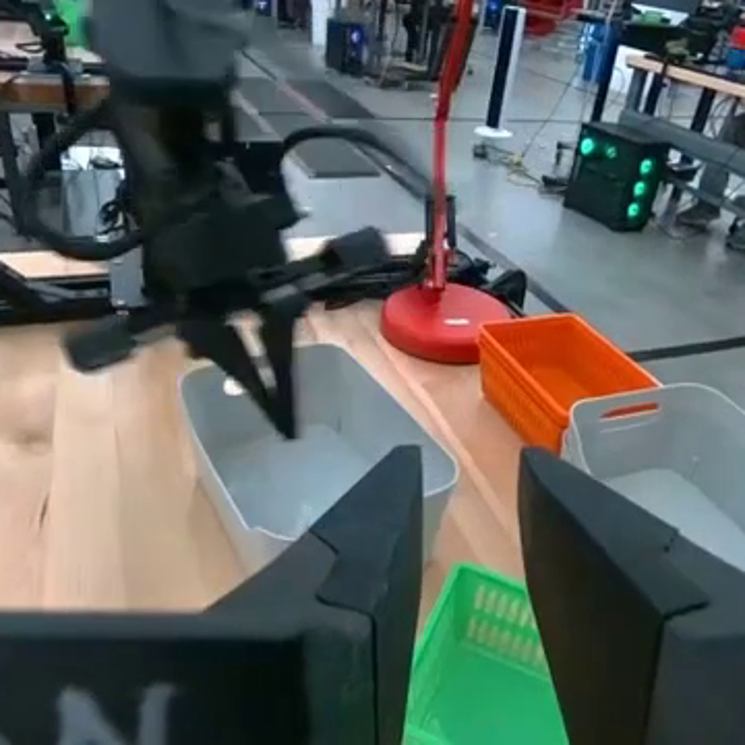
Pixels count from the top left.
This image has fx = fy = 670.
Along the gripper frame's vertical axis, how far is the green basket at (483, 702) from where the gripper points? Down 259 mm.
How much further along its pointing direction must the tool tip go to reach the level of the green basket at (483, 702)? 198 mm.
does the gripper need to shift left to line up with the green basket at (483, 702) No.
